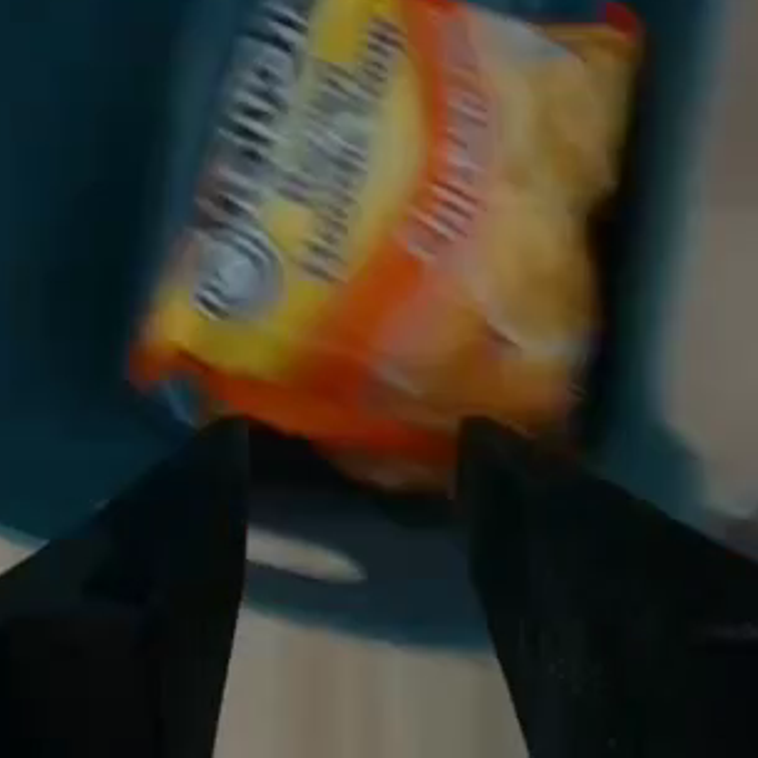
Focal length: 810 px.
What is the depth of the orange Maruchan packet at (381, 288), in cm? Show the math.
Real span ≈ 11.6 cm
Edge pixels: (330, 445), (473, 8)
Apparent span = √((473 − 330)² + (445 − 8)²) = 460 px
Distance from the camera = focal length × real span / apparent span = 810 × 11.6 / 460 = 20.4 cm
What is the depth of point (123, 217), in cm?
25.4
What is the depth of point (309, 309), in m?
0.194
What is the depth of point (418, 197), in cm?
19.4
